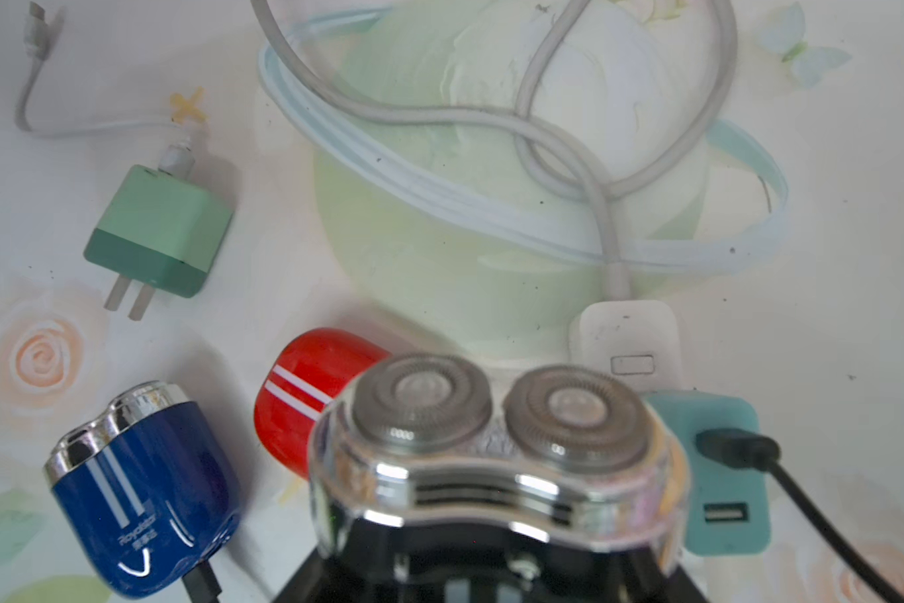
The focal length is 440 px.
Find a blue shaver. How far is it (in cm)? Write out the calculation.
Pixel: (143, 494)
Endpoints: (104, 411), (191, 569)
Apparent span = sqrt((191 - 104)^2 + (569 - 411)^2) = 180 px
Real span: about 6.7 cm
Depth = focal length * real span / apparent span = 440 * 6.7 / 180 = 16.4 cm
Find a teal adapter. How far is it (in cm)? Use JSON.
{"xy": [722, 480], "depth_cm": 12.7}
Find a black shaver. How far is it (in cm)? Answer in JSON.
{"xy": [495, 445], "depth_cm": 6.1}
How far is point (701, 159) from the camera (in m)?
0.222
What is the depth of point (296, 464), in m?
0.174
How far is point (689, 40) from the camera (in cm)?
23.5
